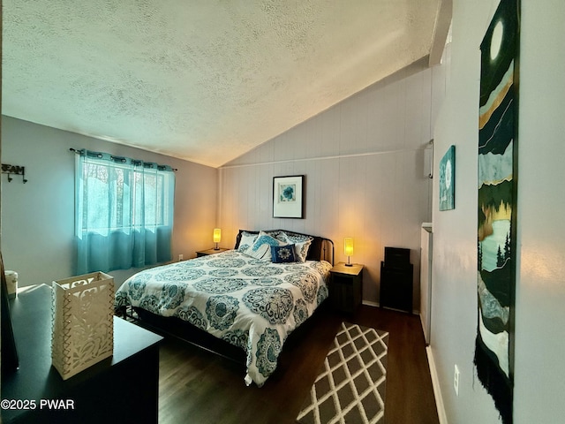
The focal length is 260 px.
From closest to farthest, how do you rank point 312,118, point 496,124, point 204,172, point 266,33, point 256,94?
point 496,124
point 266,33
point 256,94
point 312,118
point 204,172

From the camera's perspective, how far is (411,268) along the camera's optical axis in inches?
125

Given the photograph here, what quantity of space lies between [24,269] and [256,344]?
263cm

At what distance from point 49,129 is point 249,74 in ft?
7.40

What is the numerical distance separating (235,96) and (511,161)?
2.82 metres

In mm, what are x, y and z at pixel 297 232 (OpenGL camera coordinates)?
(228, -325, -4055)

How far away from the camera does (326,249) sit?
3795 millimetres

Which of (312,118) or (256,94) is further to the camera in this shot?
(312,118)

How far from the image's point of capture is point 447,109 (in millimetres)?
1743

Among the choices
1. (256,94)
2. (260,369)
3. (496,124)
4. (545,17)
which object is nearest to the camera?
(545,17)

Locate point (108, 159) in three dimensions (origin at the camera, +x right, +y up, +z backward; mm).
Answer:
(-2184, 658, -3242)

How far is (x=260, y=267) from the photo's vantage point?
314cm

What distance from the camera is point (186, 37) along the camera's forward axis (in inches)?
85.0

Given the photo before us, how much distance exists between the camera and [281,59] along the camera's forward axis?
262cm

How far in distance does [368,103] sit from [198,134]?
2405 millimetres

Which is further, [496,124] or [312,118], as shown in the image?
[312,118]

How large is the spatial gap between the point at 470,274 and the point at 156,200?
3.84 meters

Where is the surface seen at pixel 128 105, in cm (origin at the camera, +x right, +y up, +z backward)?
(-164, 113, -276)

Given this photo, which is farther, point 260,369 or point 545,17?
point 260,369

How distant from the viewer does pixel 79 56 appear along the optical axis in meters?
2.10

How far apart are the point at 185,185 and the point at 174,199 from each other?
359 mm

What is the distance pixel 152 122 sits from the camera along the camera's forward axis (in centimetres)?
313

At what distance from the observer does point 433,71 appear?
318 centimetres
